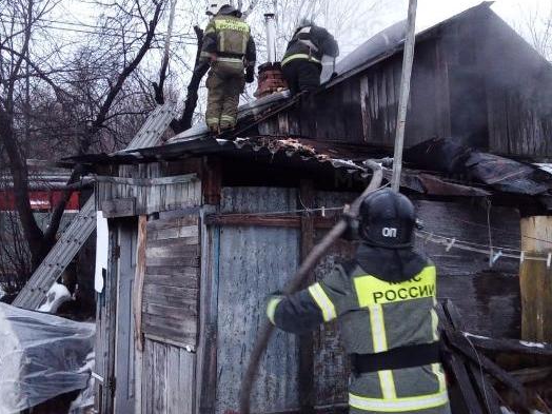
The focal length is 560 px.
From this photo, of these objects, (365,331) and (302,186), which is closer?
(365,331)

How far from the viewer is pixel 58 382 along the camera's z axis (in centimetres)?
780

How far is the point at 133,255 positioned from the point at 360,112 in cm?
368

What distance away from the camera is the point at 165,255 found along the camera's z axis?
6081 mm

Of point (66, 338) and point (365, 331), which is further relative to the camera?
point (66, 338)

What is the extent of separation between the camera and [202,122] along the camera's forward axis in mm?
9156

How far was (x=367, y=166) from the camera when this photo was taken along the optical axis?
530 cm

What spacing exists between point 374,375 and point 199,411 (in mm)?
2491

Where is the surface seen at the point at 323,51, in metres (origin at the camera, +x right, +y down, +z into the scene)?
(0.69, -2.25, 8.01)

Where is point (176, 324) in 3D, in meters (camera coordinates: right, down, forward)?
(-1.01, 1.20, 5.72)

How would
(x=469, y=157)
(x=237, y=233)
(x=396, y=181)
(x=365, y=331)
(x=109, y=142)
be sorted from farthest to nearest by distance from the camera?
(x=109, y=142)
(x=469, y=157)
(x=237, y=233)
(x=396, y=181)
(x=365, y=331)

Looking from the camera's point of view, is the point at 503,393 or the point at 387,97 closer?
the point at 503,393

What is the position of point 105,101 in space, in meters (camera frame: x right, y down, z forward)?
(-3.79, -2.35, 12.38)

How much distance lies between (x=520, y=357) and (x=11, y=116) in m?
9.78

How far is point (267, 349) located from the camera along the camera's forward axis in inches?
213

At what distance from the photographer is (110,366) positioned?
753 cm

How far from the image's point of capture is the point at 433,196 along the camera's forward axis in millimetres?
6203

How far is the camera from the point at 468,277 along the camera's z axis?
20.8ft

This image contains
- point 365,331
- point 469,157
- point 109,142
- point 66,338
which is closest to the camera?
point 365,331

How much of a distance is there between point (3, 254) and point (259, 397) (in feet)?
33.0

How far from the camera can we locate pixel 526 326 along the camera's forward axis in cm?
662

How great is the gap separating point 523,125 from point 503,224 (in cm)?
265

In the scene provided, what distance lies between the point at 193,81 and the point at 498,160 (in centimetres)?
733
